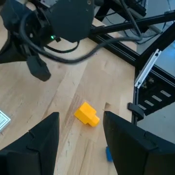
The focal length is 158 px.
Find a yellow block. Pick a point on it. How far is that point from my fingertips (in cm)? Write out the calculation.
Where the fingertips would meet: pixel (80, 116), depth: about 11.0 cm
Yellow block: pixel (86, 114), depth: about 36.4 cm
Ahead = object depth - fingertip depth = 36.4 - 11.0 = 25.4 cm
Right of the fingertips: about 3.8 cm
Down from the fingertips: about 4.0 cm
Distance = sqrt(ahead^2 + right^2 + down^2) = sqrt(25.4^2 + 3.8^2 + 4.0^2) = 26.0 cm
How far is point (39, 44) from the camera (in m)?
0.296
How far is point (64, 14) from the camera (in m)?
0.221
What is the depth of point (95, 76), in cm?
49.7
